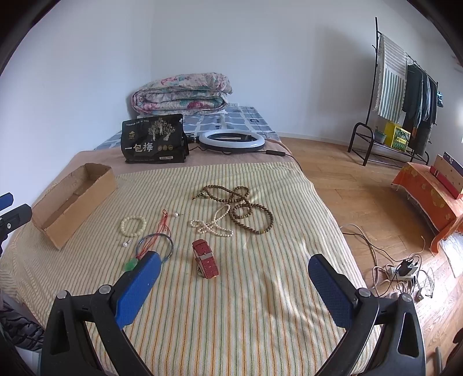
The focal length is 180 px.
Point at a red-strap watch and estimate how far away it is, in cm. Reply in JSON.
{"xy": [205, 259], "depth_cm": 22.3}
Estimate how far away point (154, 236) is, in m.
0.305
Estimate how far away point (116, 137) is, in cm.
88.0
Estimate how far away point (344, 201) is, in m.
0.944
